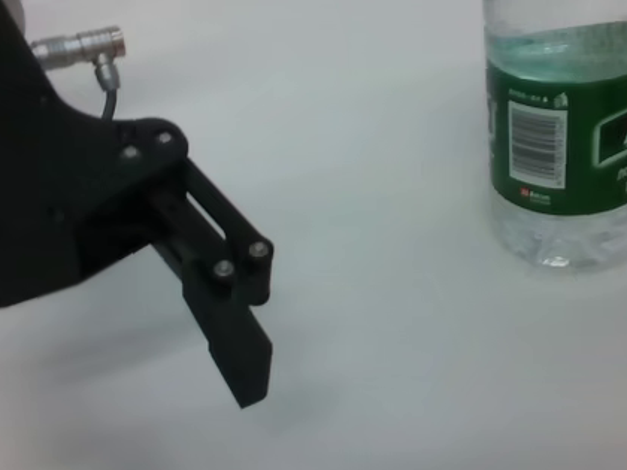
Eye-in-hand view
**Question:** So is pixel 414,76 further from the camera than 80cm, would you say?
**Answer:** no

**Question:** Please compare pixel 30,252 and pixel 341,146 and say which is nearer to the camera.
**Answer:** pixel 30,252

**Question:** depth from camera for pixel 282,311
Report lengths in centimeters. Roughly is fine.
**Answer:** 35cm

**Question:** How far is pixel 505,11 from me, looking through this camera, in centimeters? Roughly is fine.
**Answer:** 30cm

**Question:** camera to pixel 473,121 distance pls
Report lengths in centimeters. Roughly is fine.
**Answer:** 44cm

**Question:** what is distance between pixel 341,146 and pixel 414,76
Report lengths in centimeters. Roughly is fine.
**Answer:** 8cm

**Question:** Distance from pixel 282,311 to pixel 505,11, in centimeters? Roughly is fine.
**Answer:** 14cm

